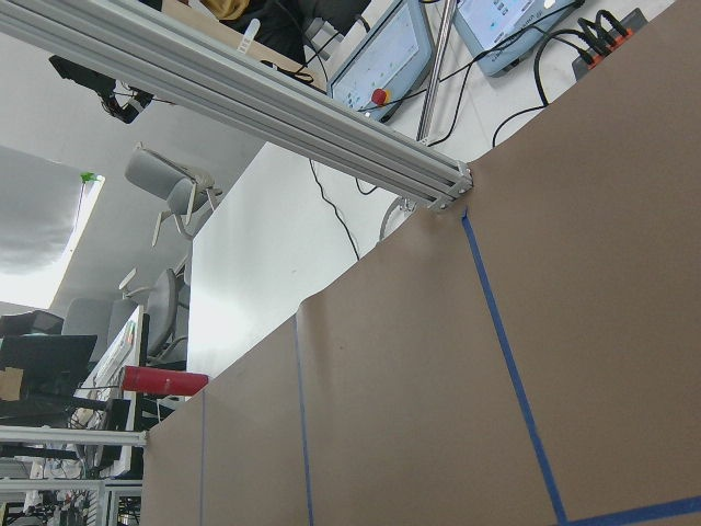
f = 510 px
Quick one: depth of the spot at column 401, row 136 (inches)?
About 22.0 in.
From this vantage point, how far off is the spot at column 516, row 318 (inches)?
About 20.8 in.
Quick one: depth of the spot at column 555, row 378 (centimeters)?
About 47.8 cm.
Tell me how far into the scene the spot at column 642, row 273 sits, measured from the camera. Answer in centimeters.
About 43.6 cm.
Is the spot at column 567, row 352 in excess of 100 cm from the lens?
Nope.
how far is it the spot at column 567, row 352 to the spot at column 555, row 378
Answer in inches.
About 1.1 in.
